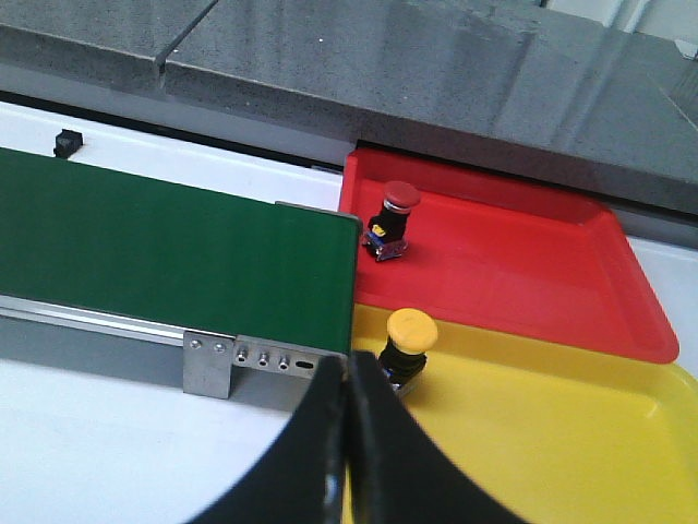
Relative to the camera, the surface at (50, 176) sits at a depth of 0.433 m.
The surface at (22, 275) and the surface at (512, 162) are 0.487 m apart.
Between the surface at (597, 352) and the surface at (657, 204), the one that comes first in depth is the surface at (597, 352).
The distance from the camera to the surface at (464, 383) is 0.447 m.
